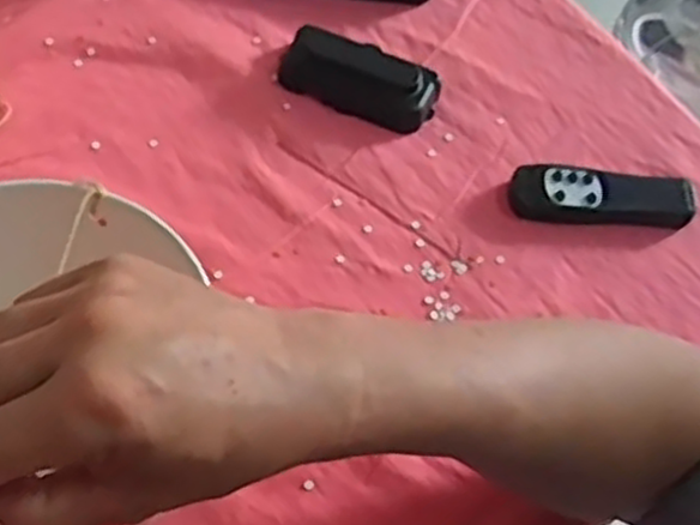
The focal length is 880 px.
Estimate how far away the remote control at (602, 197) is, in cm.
56.8
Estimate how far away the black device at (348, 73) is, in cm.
60.2
